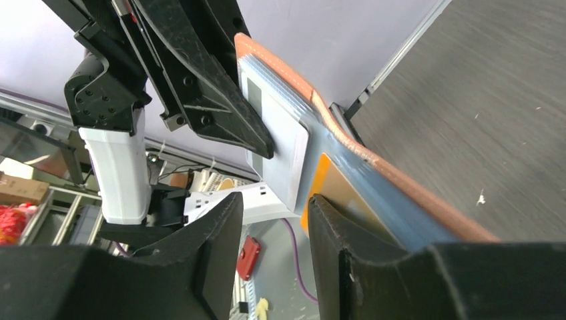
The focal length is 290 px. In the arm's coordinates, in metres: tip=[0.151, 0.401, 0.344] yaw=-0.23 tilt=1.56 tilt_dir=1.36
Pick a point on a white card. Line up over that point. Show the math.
White card: at (277, 130)
Going straight down, the gripper lands at: (539, 294)
Gap right in the image: about 0.017 m (as if seen from straight overhead; perspective puts the point's pixel left of the landing spot)
Gap up in the image: about 0.030 m
Image right, in the arm's axes = (cos(yaw), sin(yaw)) = (cos(-0.23), sin(-0.23)) = (0.974, -0.228)
Image up, in the arm's axes = (-sin(yaw), cos(yaw)) = (0.228, 0.974)
Move = gap right * image right + gap up * image up = 0.017 * (0.974, -0.228) + 0.030 * (0.228, 0.974) = (0.023, 0.025) m
New position = tip + move = (0.151, 0.401) + (0.023, 0.025) = (0.174, 0.426) m
Length of the move = sqrt(0.023^2 + 0.025^2) = 0.034 m
Lined up to begin with (within 0.02 m)? 0.034 >= 0.02, so no
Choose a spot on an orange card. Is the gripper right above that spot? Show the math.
Orange card: at (319, 181)
Going straight down, the gripper lands at: (539, 294)
Gap right in the image: about 0.020 m (as if seen from straight overhead; perspective puts the point's pixel left of the landing spot)
Gap up in the image: about 0.004 m
Image right, in the arm's axes = (cos(yaw), sin(yaw)) = (cos(-0.23), sin(-0.23)) = (0.974, -0.228)
Image up, in the arm's axes = (-sin(yaw), cos(yaw)) = (0.228, 0.974)
Move = gap right * image right + gap up * image up = 0.020 * (0.974, -0.228) + 0.004 * (0.228, 0.974) = (0.020, -0.001) m
New position = tip + move = (0.151, 0.401) + (0.020, -0.001) = (0.171, 0.400) m
Length of the move = sqrt(0.020^2 + (-0.001)^2) = 0.02002 m
Lined up (within 0.02 m)? 0.02002 >= 0.02, so no
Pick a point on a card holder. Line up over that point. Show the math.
Card holder: at (374, 170)
Going straight down, the gripper lands at: (539, 294)
Gap right in the image: about 0.054 m (as if seen from straight overhead; perspective puts the point's pixel left of the landing spot)
Gap up in the image: about -0.012 m (as if seen from straight overhead; perspective puts the point's pixel above the landing spot)
Image right, in the arm's axes = (cos(yaw), sin(yaw)) = (cos(-0.23), sin(-0.23)) = (0.974, -0.228)
Image up, in the arm's axes = (-sin(yaw), cos(yaw)) = (0.228, 0.974)
Move = gap right * image right + gap up * image up = 0.054 * (0.974, -0.228) + (-0.012) * (0.228, 0.974) = (0.050, -0.024) m
New position = tip + move = (0.151, 0.401) + (0.050, -0.024) = (0.201, 0.377) m
Length of the move = sqrt(0.050^2 + (-0.024)^2) = 0.055 m
Lined up to begin with (within 0.02 m)? 0.055 >= 0.02, so no
